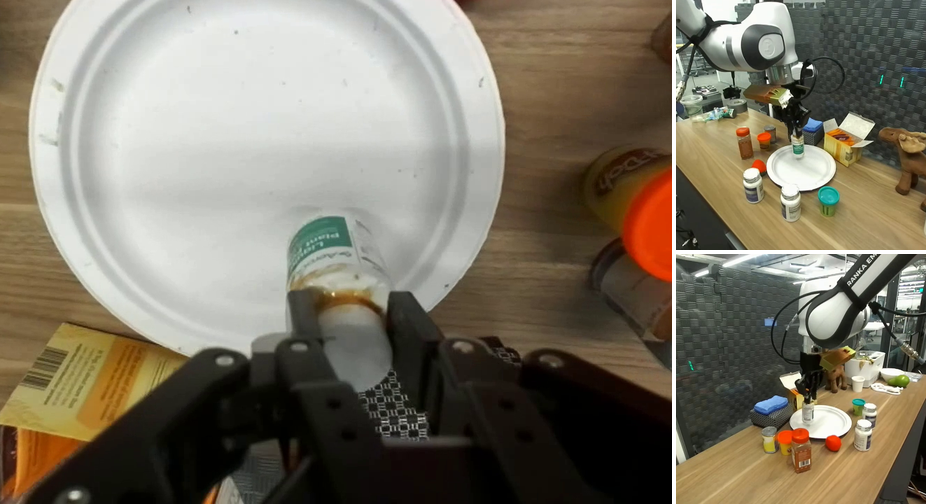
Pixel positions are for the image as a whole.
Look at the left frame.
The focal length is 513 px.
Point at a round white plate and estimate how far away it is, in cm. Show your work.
Position in the image: (256, 112)
Opposite edges: (33, 176), (502, 176)
Size in the image = 502 − 33 = 469 px
Physical size ≈ 21.7 cm
Distance = focal length × physical size / size in the image = 513 × 21.7 / 469 = 23.7 cm
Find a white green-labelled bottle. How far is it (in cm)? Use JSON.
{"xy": [339, 280], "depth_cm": 17.6}
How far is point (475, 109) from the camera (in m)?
0.22
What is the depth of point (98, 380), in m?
0.27
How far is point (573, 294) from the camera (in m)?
0.28
